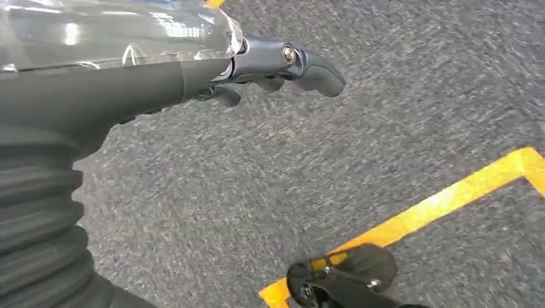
- pixel (355, 63) depth (from camera): 62.0 cm
